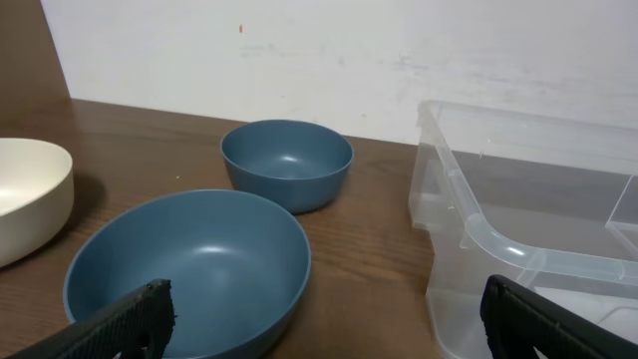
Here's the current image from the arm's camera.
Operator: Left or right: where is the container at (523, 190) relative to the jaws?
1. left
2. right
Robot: 2.
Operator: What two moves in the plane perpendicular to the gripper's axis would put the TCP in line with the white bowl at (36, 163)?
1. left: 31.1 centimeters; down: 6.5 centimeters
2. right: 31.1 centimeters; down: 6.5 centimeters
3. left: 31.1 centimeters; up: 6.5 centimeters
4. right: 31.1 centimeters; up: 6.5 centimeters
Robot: 1.
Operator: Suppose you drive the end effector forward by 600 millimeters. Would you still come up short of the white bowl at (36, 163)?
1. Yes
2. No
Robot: 2.
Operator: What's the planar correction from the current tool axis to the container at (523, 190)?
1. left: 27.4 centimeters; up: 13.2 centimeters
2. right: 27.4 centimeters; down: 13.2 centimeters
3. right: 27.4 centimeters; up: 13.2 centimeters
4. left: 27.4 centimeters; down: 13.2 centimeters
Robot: 2.
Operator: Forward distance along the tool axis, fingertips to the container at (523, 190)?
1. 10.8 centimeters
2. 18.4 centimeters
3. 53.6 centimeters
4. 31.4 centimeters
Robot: 4.
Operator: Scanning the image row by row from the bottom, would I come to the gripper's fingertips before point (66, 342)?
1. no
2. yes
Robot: 1.
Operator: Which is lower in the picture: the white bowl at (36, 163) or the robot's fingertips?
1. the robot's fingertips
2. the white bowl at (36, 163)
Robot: 1.
